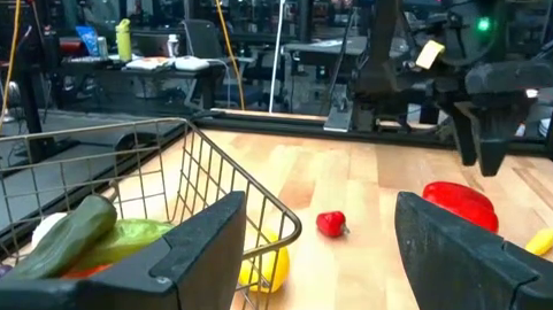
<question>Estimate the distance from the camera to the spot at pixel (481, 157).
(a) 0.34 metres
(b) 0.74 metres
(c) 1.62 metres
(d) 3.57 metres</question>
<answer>(a)</answer>
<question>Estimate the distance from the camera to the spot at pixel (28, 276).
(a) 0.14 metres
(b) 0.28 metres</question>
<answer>(b)</answer>
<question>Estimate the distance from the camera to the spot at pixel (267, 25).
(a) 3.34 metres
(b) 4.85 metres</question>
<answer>(a)</answer>
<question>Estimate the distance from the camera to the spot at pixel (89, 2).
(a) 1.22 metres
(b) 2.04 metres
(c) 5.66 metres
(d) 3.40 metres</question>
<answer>(d)</answer>
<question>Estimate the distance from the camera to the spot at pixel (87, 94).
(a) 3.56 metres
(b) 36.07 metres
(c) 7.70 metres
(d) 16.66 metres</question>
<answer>(a)</answer>
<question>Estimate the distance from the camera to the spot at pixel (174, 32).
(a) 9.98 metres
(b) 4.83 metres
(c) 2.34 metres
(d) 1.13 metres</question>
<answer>(c)</answer>
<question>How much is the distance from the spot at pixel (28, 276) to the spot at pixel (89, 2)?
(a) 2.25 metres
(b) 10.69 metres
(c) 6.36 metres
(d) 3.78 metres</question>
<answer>(d)</answer>
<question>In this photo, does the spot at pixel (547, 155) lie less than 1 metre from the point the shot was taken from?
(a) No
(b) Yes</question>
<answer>(b)</answer>
